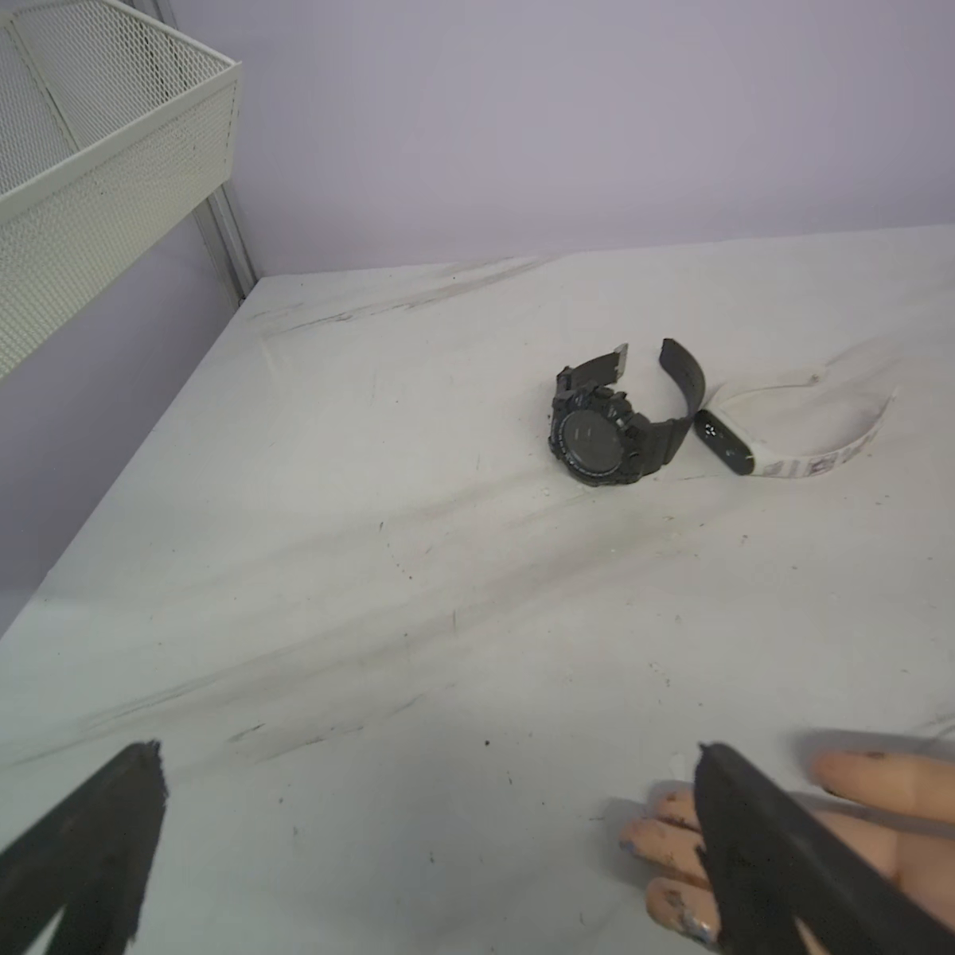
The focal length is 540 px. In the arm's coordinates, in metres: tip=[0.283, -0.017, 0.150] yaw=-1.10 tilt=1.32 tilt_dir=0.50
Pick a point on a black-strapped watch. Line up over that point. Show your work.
Black-strapped watch: at (613, 446)
Spot straight below the gripper: (480, 939)
Error right in the picture ≈ 0.085 m
Error up in the picture ≈ 0.182 m
Picture right, in the arm's axes = (cos(yaw), sin(yaw)) = (cos(-1.10), sin(-1.10)) = (0.454, -0.891)
Picture up, in the arm's axes = (-sin(yaw), cos(yaw)) = (0.891, 0.454)
Move = error right × picture right + error up × picture up = 0.085 × (0.454, -0.891) + 0.182 × (0.891, 0.454) = (0.201, 0.007) m
Target = tip + move = (0.283, -0.017) + (0.201, 0.007) = (0.484, -0.010) m
Length of the move = √(0.201² + 0.007²) = 0.201 m
Lined up to begin with (within 0.02 m)? 0.201 ≥ 0.02, so no
